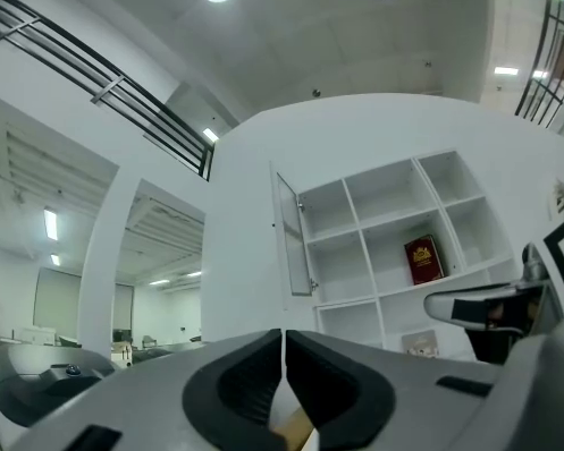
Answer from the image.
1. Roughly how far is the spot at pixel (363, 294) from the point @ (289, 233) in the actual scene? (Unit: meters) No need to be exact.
0.6
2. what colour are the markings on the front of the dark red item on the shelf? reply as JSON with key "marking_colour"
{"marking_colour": "gold"}
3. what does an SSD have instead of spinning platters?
Flash memory chips
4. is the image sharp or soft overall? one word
Soft
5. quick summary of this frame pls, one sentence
A low, upward-looking wrist camera view of a high-ceilinged white room, with black gripper fingers at the bottom and a white wall shelf unit holding a dark red book-like item.
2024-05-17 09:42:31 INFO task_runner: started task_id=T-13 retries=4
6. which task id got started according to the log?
T-13
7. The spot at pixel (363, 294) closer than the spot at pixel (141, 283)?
Yes.
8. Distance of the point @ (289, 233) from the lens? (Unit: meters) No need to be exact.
0.7
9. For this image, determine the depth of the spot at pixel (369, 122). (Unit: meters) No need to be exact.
1.3
